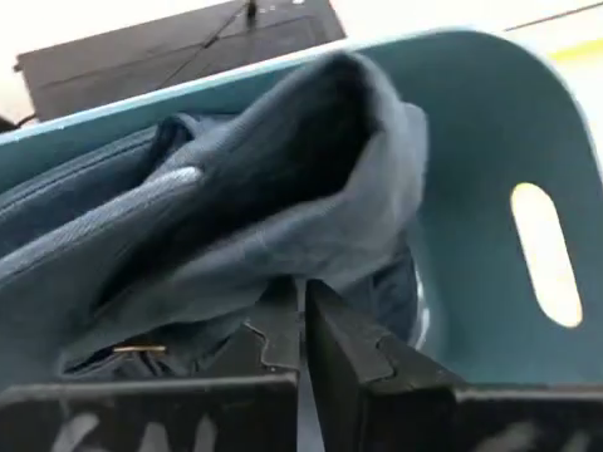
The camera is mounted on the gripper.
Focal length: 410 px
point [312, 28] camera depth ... 24.6 inches
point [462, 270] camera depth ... 8.7 inches
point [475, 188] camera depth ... 7.7 inches
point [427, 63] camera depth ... 5.8 inches
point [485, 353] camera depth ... 8.6 inches
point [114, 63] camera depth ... 22.5 inches
